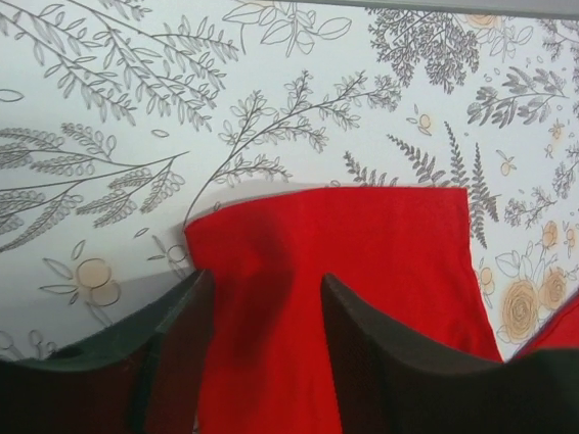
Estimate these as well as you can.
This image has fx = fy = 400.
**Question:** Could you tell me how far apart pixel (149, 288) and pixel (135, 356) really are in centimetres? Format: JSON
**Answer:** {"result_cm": 7.6}

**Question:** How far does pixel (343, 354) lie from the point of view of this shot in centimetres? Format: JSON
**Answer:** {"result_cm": 10.4}

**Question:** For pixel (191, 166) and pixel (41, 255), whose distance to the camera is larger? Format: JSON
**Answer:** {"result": "pixel (191, 166)"}

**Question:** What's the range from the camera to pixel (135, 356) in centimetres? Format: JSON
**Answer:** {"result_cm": 6.9}

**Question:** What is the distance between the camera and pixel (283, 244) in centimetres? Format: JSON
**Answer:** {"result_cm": 16.4}

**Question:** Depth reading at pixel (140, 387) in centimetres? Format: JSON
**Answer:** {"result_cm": 6.7}

